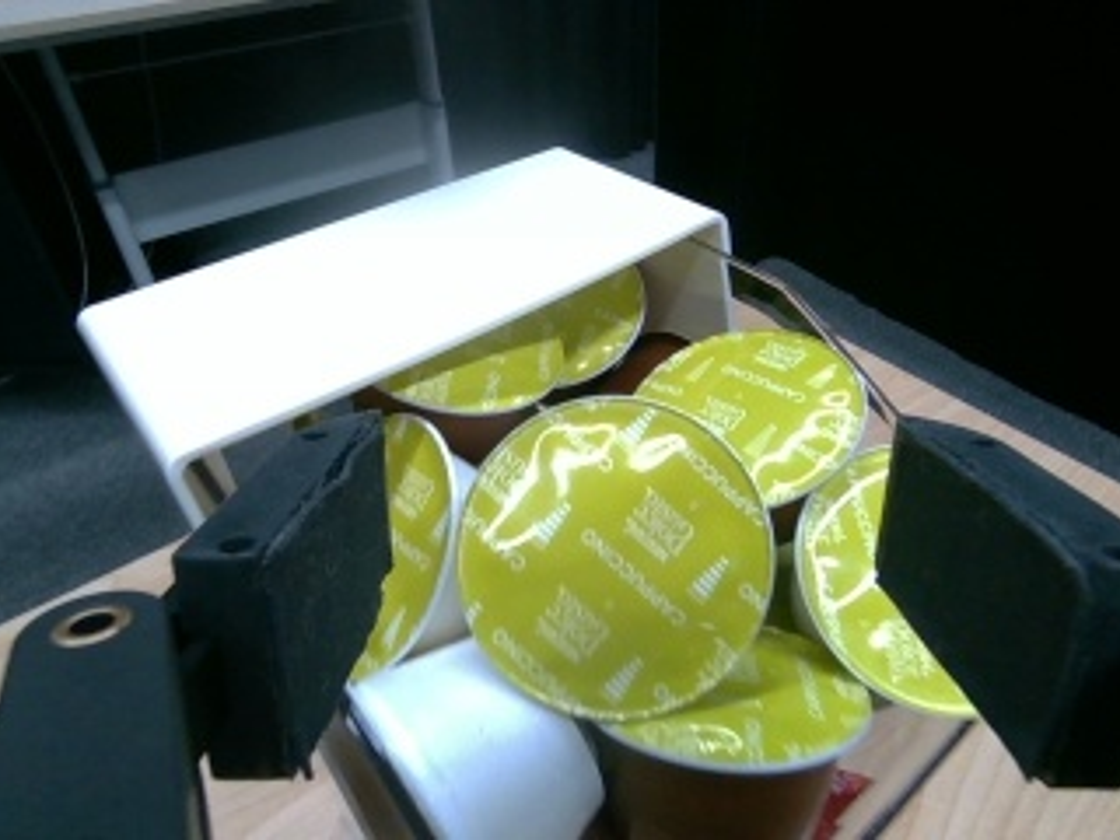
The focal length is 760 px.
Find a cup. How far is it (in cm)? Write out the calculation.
Location: (484, 754)
Opposite edges: (411, 800), (542, 706)
Apparent span = sqrt((542 - 411)**2 + (800 - 706)**2) = 161 px
Actual span ~ 2.5 cm
Depth = focal length * actual span / apparent span = 760 * 2.5 / 161 = 11.8 cm
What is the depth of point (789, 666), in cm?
14.0
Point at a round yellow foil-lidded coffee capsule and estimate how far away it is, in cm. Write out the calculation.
Location: (614, 540)
Opposite edges: (616, 397), (616, 719)
Apparent span = 719 - 397 = 322 px
Actual span ~ 5.3 cm
Depth = focal length * actual span / apparent span = 760 * 5.3 / 322 = 12.5 cm
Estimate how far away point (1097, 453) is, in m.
1.360
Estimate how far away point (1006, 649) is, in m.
0.076
